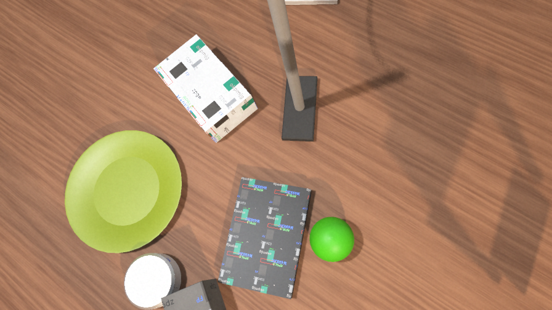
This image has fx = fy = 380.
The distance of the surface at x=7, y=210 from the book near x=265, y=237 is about 49 cm.
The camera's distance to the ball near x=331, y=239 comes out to 55 cm.
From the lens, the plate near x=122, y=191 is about 68 cm away.
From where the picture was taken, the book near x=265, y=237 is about 61 cm away.
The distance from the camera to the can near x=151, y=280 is 60 cm.
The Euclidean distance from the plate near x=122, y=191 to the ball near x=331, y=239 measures 38 cm.
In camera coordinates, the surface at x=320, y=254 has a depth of 56 cm.
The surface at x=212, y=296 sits 57 cm from the camera.
